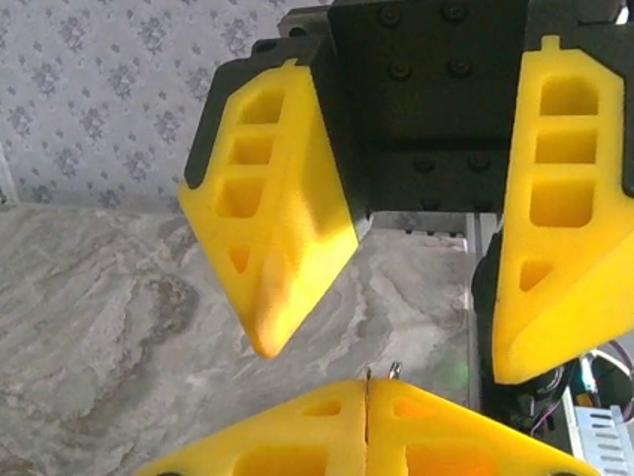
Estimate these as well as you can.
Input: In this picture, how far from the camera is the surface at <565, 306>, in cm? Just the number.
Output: 9.4
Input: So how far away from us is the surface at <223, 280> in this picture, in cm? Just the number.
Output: 11.7
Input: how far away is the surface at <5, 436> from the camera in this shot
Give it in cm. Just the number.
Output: 51.3
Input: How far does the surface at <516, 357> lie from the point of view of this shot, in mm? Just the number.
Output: 94
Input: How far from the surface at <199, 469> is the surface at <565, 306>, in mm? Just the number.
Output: 61
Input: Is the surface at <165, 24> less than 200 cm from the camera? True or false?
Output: True
